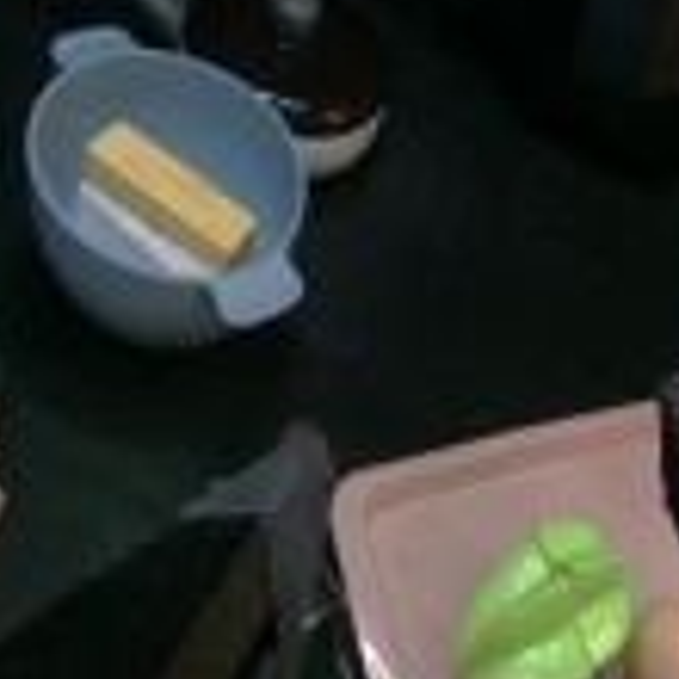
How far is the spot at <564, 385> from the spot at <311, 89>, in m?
0.165 meters.
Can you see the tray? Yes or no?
Yes.
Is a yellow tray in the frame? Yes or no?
No.
